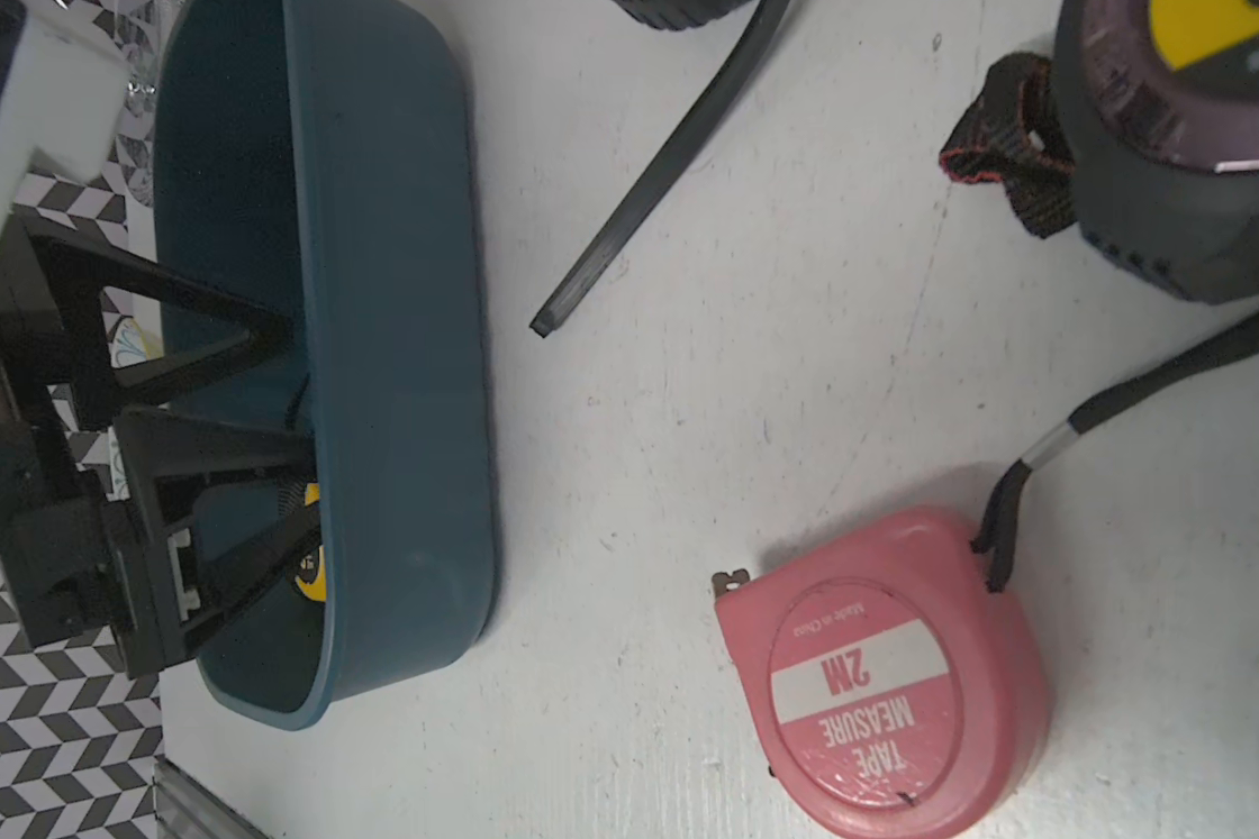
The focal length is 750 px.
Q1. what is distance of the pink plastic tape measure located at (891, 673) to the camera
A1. 139 mm.

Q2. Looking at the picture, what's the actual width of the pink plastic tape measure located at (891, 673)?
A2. 55 mm.

